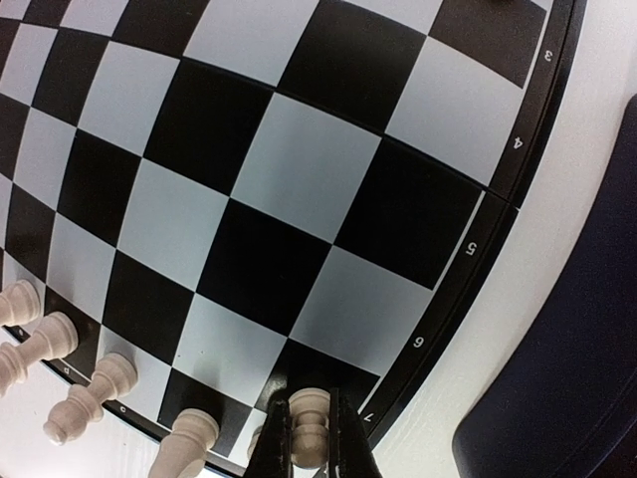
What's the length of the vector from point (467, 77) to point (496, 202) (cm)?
3.6 cm.
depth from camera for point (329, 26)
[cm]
8.2 cm.
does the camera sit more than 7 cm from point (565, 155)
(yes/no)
Yes.
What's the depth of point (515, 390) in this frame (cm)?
9.7 cm.
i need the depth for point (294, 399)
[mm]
99 mm.
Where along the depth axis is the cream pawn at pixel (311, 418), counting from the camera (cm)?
9.1 cm.
